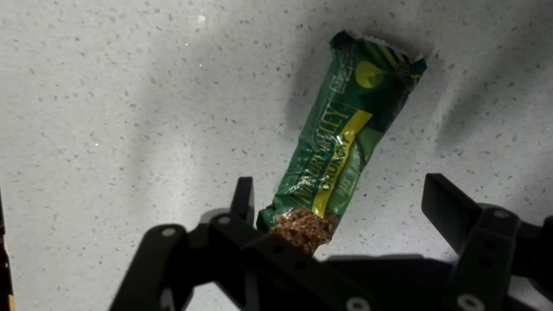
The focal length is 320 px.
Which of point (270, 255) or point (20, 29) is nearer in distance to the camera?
point (270, 255)

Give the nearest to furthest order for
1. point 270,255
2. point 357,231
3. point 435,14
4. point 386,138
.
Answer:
point 270,255 → point 435,14 → point 386,138 → point 357,231

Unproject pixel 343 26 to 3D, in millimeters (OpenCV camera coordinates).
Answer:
(34, -67, 164)

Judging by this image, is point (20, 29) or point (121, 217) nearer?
point (20, 29)

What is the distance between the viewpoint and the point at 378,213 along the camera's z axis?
20.7cm

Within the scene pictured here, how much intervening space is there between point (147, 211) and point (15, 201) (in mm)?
94

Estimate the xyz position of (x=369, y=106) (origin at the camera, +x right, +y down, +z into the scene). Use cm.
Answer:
(4.4, -2.4, 15.4)

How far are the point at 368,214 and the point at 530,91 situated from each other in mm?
112

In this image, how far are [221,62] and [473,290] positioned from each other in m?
0.151

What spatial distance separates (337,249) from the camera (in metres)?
0.220

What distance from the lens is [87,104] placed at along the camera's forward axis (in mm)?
189

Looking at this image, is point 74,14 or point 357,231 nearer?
point 74,14

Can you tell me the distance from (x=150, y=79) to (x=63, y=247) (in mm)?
152

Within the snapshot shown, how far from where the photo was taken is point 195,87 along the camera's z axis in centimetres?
18.1

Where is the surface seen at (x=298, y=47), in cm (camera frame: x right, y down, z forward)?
(1.0, -5.8, 16.9)

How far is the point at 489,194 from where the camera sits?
196 millimetres

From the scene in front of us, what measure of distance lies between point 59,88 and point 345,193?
17.6 centimetres

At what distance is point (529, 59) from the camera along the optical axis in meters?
0.164

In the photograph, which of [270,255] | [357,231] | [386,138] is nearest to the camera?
[270,255]

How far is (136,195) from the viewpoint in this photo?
0.213 metres

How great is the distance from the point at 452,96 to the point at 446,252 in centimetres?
10.8

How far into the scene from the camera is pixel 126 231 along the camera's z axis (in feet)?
0.740

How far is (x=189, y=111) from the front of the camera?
18.7cm
